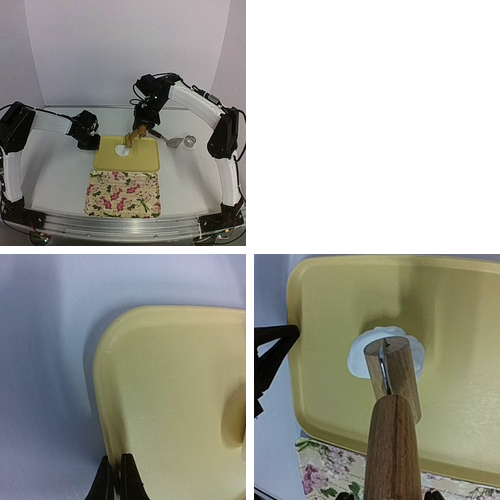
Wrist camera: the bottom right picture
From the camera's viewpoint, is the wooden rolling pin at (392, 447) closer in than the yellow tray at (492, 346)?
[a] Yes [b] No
a
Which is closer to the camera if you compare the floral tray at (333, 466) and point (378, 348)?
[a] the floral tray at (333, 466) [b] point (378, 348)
b
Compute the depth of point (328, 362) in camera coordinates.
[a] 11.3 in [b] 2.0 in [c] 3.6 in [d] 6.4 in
a
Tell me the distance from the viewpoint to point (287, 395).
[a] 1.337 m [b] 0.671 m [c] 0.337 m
c
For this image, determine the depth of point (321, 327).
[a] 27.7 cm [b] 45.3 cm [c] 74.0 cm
a
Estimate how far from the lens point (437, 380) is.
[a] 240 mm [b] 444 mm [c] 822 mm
a
